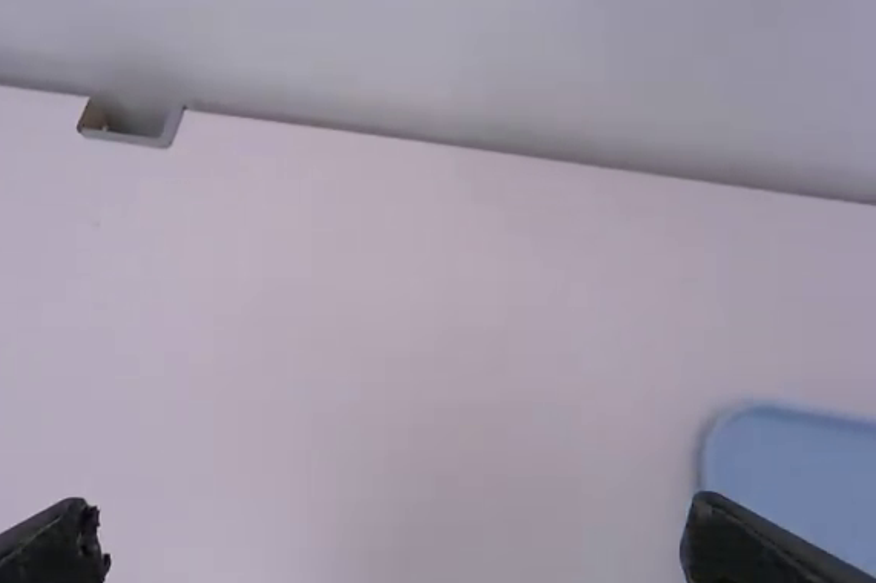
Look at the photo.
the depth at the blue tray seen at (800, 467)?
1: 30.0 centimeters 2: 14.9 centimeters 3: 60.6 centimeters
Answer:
1
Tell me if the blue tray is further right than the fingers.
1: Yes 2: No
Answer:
1
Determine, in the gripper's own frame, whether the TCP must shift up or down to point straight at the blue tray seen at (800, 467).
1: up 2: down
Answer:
2
